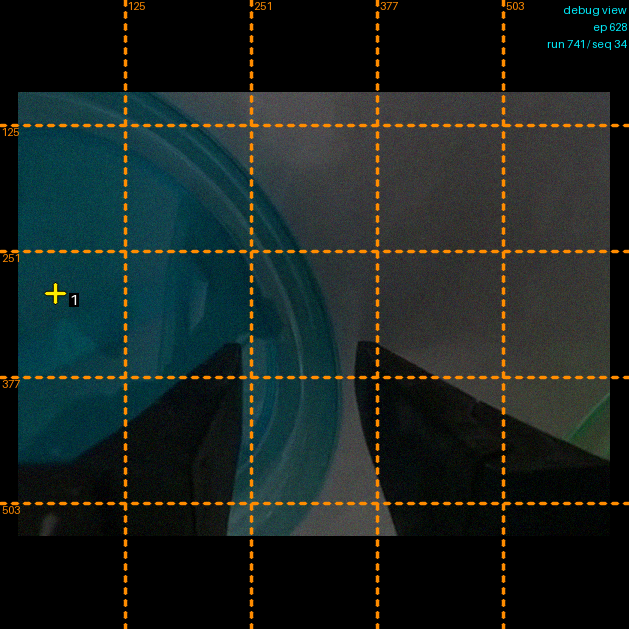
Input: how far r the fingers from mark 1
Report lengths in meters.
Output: 0.073 m
